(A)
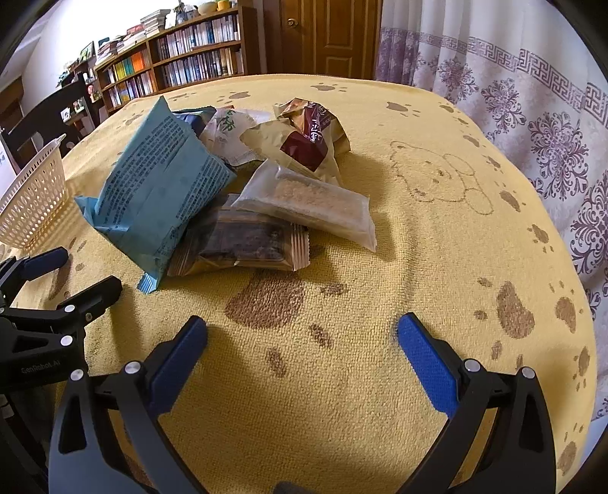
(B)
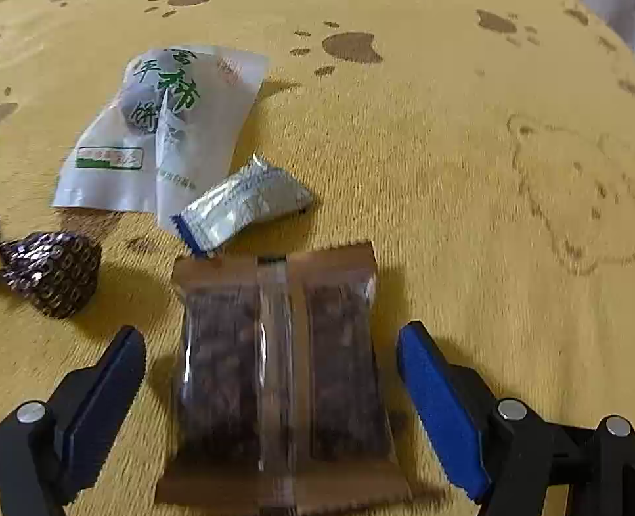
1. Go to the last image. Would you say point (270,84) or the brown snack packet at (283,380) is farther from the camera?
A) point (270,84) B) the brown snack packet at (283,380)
A
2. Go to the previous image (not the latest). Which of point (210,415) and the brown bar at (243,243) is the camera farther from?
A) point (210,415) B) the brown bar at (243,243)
B
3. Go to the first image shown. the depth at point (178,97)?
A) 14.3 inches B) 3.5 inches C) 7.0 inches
A
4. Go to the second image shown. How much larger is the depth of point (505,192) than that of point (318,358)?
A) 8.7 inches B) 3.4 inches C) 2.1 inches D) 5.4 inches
C
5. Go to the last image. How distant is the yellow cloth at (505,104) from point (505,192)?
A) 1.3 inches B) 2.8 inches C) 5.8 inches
B
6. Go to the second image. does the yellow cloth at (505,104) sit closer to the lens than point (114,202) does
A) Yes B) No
B
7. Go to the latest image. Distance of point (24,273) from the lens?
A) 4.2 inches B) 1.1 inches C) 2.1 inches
A
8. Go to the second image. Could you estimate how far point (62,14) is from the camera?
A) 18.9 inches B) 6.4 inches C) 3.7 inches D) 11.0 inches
D
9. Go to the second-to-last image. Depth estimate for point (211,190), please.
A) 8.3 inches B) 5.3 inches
B
